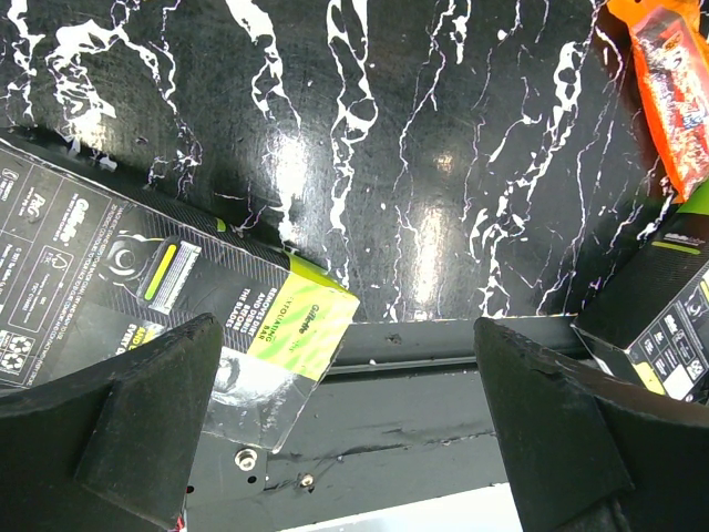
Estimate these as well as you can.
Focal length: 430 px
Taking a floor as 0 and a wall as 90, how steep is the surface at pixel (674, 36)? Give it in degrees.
22 deg
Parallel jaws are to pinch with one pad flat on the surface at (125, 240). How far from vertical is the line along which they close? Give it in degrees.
3 deg
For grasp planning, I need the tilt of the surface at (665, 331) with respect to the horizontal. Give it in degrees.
0 deg
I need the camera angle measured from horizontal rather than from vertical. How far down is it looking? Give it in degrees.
65 deg
